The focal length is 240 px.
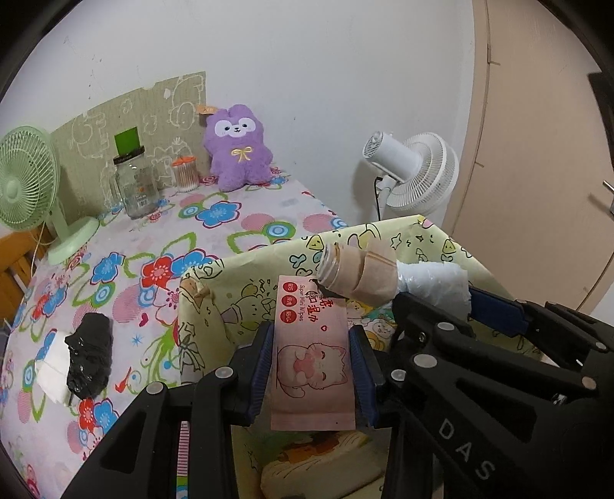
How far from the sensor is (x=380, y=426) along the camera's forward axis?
61mm

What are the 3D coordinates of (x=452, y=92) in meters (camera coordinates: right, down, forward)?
(0.583, -0.720, 0.627)

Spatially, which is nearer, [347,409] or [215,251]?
[347,409]

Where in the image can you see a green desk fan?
[27,180]

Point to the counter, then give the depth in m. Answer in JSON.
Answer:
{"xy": [230, 227], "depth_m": 0.348}

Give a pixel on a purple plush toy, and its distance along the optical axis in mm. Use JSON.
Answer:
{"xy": [238, 148], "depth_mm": 422}

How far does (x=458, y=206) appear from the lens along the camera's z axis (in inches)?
38.00

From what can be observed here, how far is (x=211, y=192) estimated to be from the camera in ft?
1.49

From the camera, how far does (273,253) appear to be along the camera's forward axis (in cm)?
14.8

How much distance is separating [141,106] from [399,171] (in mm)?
692

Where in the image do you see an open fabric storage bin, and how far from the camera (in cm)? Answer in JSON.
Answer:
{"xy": [215, 307], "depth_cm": 14.7}

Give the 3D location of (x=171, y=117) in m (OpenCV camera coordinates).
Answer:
(-0.326, -0.356, 0.403)

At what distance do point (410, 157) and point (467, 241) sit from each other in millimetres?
682

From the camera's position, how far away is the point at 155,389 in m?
0.06

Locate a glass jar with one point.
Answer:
(136, 188)

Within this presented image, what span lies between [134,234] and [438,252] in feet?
1.51

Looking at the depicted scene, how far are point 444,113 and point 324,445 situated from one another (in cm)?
107.6

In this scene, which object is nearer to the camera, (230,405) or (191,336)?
(230,405)

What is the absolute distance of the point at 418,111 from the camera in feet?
2.16

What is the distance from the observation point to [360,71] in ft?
1.66

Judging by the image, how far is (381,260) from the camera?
0.12 meters

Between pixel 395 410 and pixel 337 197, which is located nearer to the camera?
pixel 395 410
